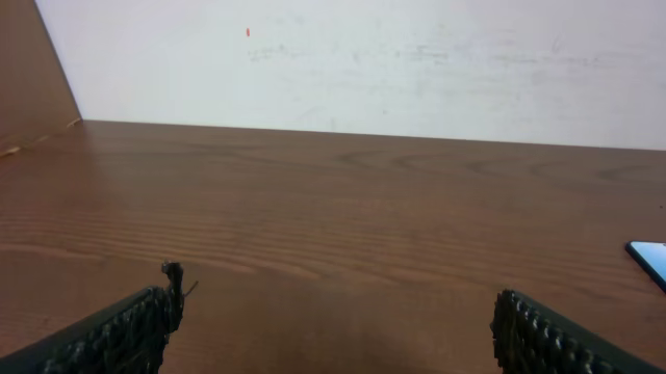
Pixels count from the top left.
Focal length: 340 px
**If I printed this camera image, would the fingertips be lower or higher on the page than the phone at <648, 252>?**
Lower.

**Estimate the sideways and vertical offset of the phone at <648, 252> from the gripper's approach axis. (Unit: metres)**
Right 0.32 m, down 0.14 m.

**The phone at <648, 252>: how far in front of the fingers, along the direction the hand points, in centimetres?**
21 cm.

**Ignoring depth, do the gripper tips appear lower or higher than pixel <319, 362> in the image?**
Higher.

